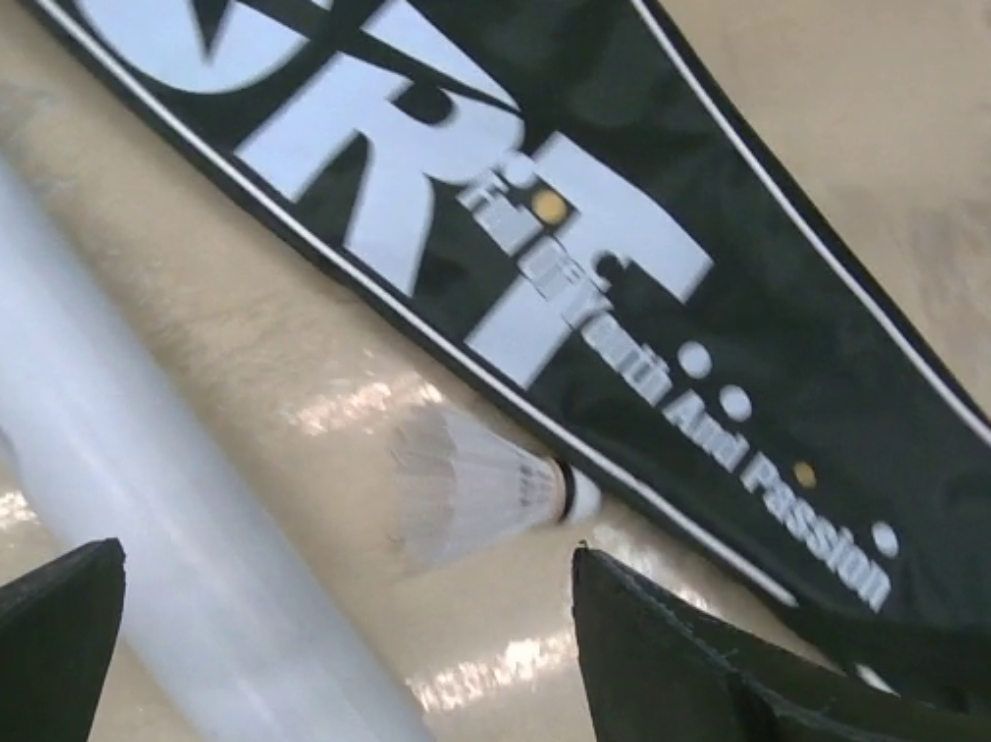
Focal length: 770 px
Starting at the long white tube in the picture, which horizontal direction leads toward the white shuttlecock, left or right? right
Looking at a transparency of this image from its reverse side, is the long white tube to the right or left? right
